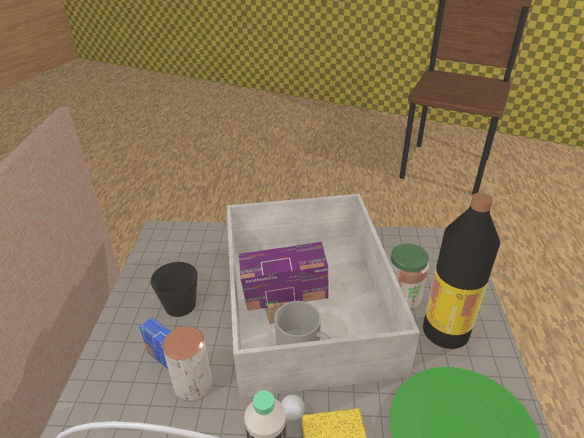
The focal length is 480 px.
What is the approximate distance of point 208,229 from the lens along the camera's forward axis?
1189mm

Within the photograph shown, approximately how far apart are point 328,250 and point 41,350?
0.640 metres

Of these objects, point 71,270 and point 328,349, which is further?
point 71,270

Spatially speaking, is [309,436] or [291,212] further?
[291,212]

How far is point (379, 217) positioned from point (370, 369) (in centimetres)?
155.1

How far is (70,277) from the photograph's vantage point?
108.3 cm

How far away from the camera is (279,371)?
0.790m

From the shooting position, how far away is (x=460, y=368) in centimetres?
84.6

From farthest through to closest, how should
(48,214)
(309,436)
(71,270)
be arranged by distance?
(71,270), (48,214), (309,436)

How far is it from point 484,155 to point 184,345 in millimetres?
1974

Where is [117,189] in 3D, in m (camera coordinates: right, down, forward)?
(-0.924, -0.156, 2.549)

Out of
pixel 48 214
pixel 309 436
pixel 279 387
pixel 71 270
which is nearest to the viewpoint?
pixel 309 436

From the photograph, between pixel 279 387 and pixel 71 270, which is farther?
pixel 71 270

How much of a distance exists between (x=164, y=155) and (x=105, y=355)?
2074 mm

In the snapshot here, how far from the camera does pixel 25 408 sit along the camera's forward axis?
926 millimetres

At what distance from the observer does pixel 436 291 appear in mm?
849

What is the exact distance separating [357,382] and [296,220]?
0.401 metres

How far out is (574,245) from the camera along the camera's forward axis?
7.028 feet

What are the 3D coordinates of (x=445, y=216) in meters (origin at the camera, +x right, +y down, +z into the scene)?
(0.741, -0.012, 2.324)

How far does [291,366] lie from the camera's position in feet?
2.577

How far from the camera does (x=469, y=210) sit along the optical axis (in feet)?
2.477

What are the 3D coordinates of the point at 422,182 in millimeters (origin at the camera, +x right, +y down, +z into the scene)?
(692, -192, 2560)

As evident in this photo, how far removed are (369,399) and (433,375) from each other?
0.123 metres
